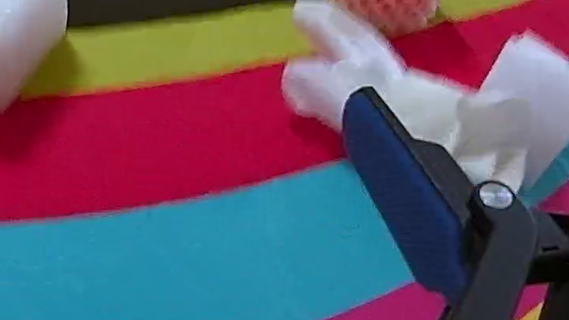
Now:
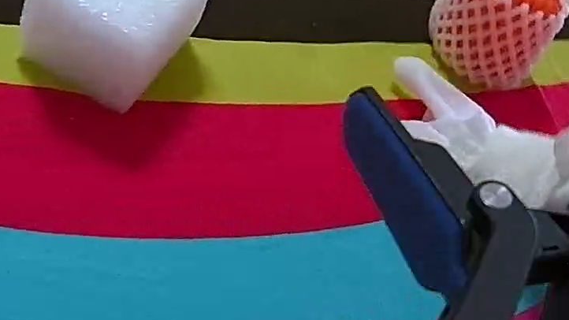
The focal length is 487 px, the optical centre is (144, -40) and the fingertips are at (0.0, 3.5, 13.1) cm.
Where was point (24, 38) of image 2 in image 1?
out of view
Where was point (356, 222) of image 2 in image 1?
[246, 185]
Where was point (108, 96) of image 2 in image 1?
out of view
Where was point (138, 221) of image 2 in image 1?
[22, 206]
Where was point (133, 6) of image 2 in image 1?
out of view
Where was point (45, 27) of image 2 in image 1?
out of view
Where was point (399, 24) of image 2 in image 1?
out of view
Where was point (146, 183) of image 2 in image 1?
[28, 171]
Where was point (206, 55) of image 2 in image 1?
[82, 46]
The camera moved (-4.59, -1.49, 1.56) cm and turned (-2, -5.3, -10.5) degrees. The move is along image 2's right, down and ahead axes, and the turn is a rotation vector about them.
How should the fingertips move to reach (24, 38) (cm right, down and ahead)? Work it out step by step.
In image 1: out of view, so can't triangulate
Depth by eye ≈ 21.2 cm
Right of the camera ≈ -5.4 cm
Down from the camera ≈ 3.5 cm
Offset = (right, down, depth) - fingertips = (-5.4, 3.5, 21.2) - (0.0, 3.5, 13.1) = (-5.4, 0.0, 8.1) cm
Would the fingertips close on that exact spot? no
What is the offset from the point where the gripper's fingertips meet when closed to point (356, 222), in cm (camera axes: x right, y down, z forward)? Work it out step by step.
In image 1: (246, 185)
Lens distortion: too large to triangulate
Depth by eye ≈ 16.6 cm
Right of the camera ≈ 8.7 cm
Down from the camera ≈ 10.8 cm
Offset = (right, down, depth) - fingertips = (8.7, 10.8, 16.6) - (0.0, 3.5, 13.1) = (8.7, 7.3, 3.5) cm
Would the fingertips close on that exact spot? no
